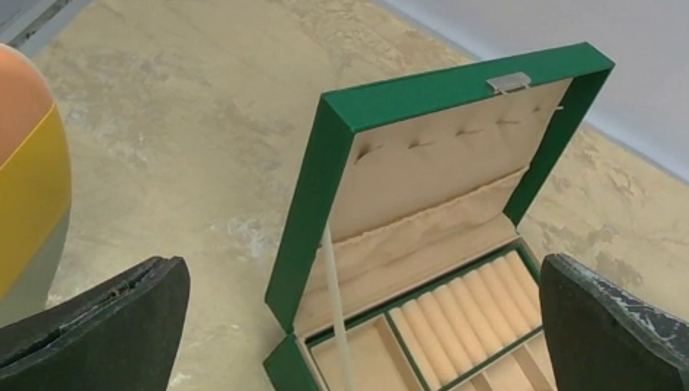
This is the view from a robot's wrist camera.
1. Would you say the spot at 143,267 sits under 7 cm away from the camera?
No.
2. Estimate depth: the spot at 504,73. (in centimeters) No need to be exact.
Approx. 36 cm.
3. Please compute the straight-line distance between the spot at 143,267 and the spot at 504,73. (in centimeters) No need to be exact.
Approx. 27 cm.
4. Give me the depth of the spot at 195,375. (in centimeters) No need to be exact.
Approx. 43 cm.
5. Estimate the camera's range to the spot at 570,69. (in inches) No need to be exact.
Approx. 15 in.
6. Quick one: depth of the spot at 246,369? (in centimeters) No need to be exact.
Approx. 44 cm.
